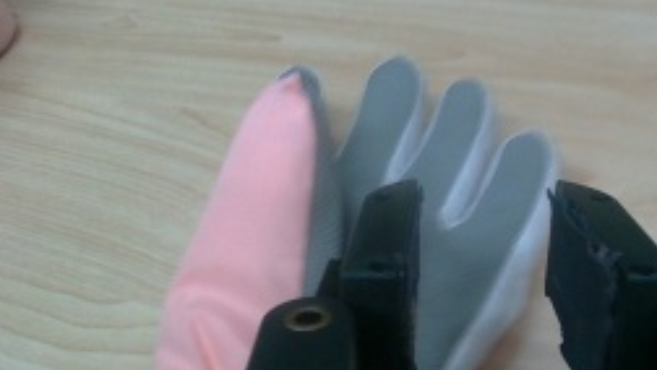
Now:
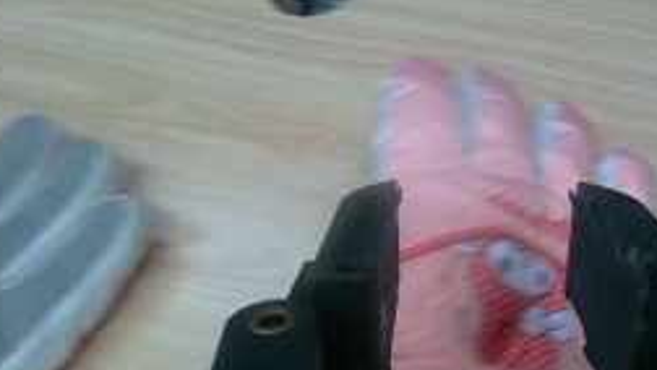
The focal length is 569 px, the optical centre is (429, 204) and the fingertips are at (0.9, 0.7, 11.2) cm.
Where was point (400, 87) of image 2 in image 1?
out of view
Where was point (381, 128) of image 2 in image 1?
out of view
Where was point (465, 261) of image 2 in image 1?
out of view
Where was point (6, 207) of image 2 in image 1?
[399, 150]
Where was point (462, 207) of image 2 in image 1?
out of view
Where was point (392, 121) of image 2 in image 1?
out of view
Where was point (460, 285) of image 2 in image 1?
out of view
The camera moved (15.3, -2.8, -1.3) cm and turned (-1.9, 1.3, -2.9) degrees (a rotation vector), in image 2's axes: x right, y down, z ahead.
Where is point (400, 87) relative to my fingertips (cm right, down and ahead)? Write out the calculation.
Same point in image 1: out of view, so can't triangulate
Depth by eye ≈ 20.8 cm
Right of the camera = (x − centre x) × depth / focal length = (400 − 429) × 20.8 / 569 = -1.1 cm
Down from the camera = (y − centre y) × depth / focal length = (87 − 204) × 20.8 / 569 = -4.3 cm
From the fingertips = (right, down, depth) − fingertips = (-1.1, -4.3, 20.8) − (0.9, 0.7, 11.2) = (-2.0, -5.0, 9.6) cm
Between the fingers? no
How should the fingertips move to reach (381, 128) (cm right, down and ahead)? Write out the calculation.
Same point in image 1: out of view, so can't triangulate
Depth by eye ≈ 19.7 cm
Right of the camera = (x − centre x) × depth / focal length = (381 − 429) × 19.7 / 569 = -1.7 cm
Down from the camera = (y − centre y) × depth / focal length = (128 − 204) × 19.7 / 569 = -2.6 cm
From the fingertips = (right, down, depth) − fingertips = (-1.7, -2.6, 19.7) − (0.9, 0.7, 11.2) = (-2.6, -3.3, 8.5) cm
Between the fingers? no
